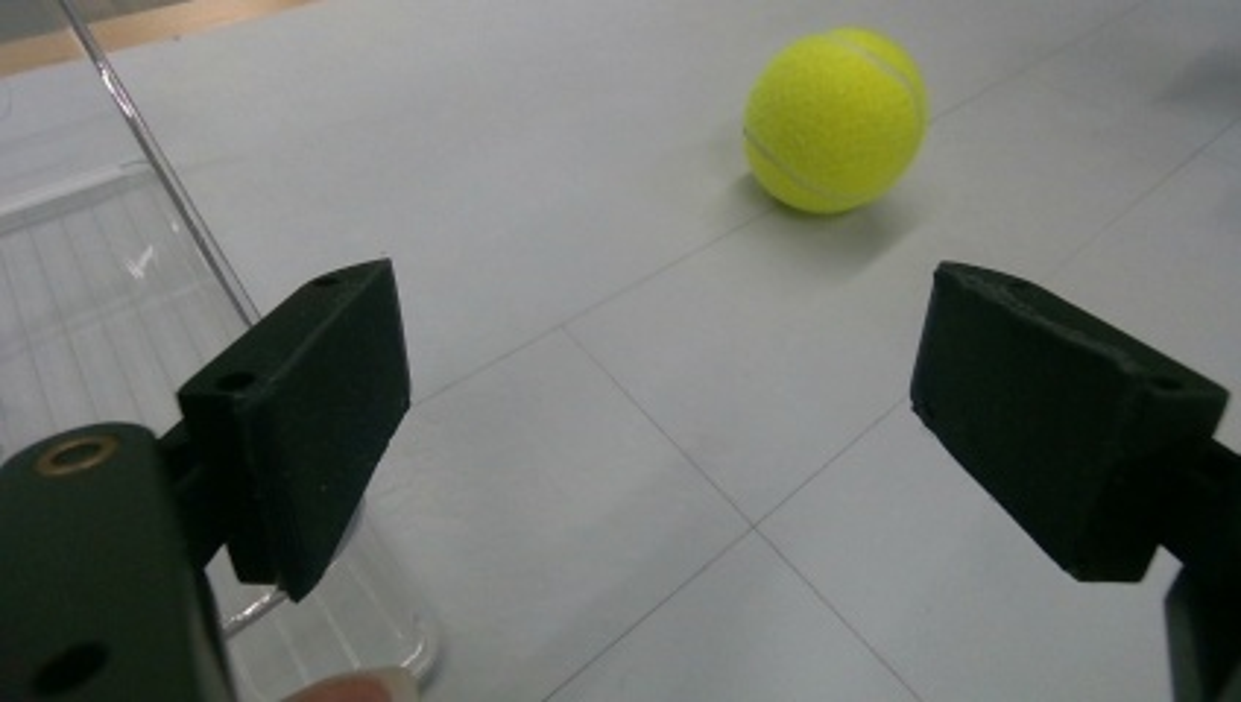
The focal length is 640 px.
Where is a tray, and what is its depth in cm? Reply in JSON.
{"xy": [118, 276], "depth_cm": 22.5}
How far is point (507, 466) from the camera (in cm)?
18.1
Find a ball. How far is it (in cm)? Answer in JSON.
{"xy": [835, 121], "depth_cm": 21.6}
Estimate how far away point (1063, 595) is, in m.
0.165
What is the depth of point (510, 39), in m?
0.349
